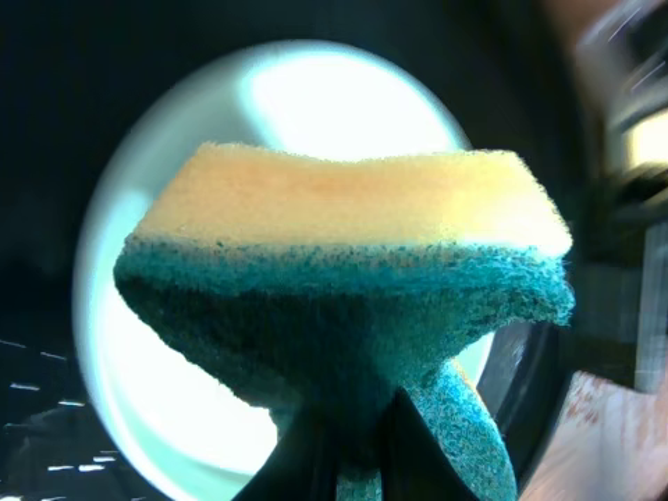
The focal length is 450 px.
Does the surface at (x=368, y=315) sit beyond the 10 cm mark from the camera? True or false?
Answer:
False
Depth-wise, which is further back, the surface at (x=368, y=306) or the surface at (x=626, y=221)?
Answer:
surface at (x=626, y=221)
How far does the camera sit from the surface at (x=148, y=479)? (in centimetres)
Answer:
16.0
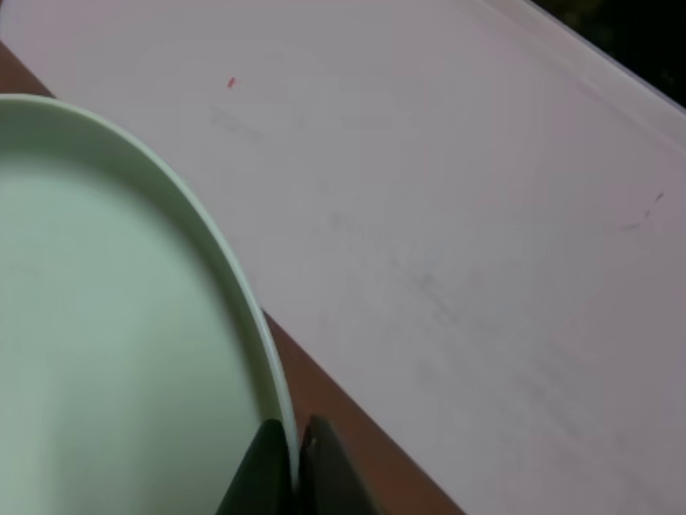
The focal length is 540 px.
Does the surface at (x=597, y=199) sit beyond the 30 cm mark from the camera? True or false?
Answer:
True
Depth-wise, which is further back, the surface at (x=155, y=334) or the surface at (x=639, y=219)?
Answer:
surface at (x=639, y=219)
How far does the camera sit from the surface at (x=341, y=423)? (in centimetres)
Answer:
51.8
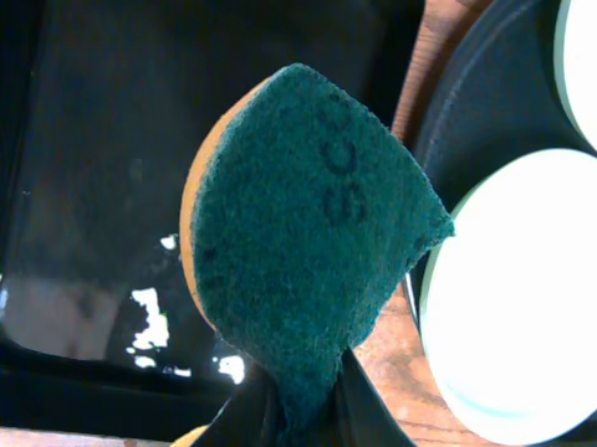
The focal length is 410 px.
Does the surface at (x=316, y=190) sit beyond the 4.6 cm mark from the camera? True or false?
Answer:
True
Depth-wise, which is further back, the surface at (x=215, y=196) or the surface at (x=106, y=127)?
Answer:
surface at (x=106, y=127)
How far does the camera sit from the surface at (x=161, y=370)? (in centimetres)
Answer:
24.1
